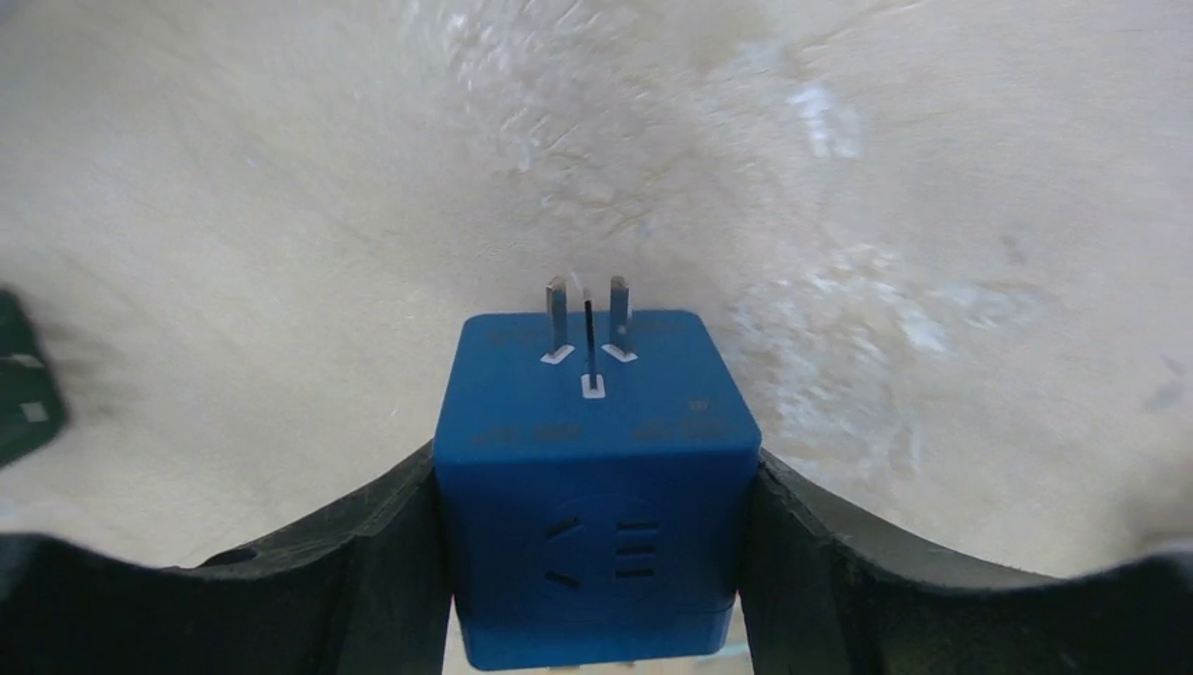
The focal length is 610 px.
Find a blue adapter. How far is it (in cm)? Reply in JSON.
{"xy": [598, 439], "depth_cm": 10.9}
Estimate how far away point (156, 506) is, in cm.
22.9
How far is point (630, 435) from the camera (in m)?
0.110
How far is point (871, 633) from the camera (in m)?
0.068
